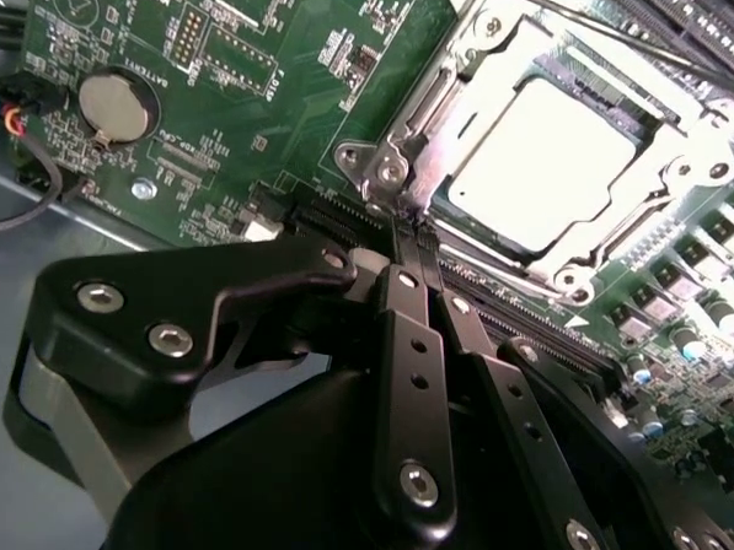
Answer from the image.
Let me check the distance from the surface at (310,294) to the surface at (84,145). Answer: about 10.3 centimeters
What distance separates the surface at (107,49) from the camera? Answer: about 13.7 centimeters
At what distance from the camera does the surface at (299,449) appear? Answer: about 7.1 centimeters
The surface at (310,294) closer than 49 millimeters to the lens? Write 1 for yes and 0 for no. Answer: 0
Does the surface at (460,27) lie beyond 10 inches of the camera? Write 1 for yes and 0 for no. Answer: 0
